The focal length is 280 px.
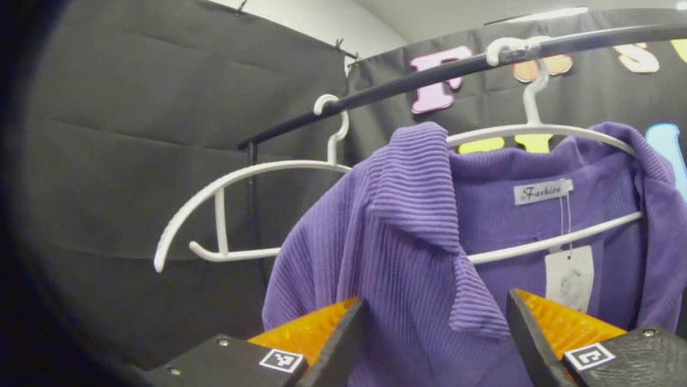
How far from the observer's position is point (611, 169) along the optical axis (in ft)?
0.502

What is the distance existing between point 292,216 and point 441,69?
2.919 feet

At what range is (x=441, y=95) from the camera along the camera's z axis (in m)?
0.959

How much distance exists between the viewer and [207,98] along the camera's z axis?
33.13 inches

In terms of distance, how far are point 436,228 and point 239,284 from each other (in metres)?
0.918

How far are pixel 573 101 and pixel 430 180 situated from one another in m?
0.900

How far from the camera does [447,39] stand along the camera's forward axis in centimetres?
99.1

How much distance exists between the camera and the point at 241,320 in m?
0.829

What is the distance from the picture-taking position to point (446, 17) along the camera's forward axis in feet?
6.901

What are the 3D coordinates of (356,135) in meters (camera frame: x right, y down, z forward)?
(0.052, -0.273, 1.147)

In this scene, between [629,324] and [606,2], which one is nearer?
[629,324]

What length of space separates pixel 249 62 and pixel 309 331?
1117mm

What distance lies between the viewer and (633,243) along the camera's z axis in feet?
0.436

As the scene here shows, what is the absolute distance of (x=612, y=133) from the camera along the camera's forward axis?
14.7 cm

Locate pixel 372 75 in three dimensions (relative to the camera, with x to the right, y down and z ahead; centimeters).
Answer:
(11.2, -63.0, 120.0)

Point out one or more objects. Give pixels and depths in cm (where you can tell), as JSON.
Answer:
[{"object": "purple shirt", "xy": [411, 248], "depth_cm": 12.9}, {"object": "white hanger", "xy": [539, 127]}, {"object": "black rail", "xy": [394, 87], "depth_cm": 26.1}]

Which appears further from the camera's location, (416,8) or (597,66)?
(416,8)

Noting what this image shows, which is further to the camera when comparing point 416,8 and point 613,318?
point 416,8
